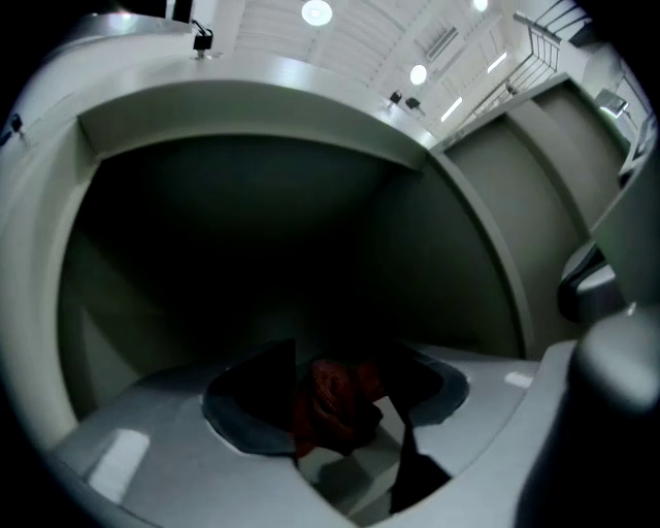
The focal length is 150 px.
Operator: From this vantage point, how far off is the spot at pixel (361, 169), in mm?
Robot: From the lens, the spot at pixel (361, 169) is about 123 millimeters away.
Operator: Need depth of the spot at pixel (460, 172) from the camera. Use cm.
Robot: The distance from the camera to the spot at pixel (460, 172) is 10.7 centimeters.
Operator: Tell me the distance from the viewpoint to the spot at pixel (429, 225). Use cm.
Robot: The camera sees the spot at pixel (429, 225) at a depth of 14.5 centimeters.
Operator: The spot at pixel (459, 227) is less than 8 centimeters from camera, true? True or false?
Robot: false
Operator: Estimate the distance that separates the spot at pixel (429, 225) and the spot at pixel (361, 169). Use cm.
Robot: distance from the spot at pixel (429, 225) to the spot at pixel (361, 169) is roughly 9.0 centimeters
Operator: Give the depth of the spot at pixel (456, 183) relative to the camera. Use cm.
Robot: The depth of the spot at pixel (456, 183) is 11.0 centimeters.
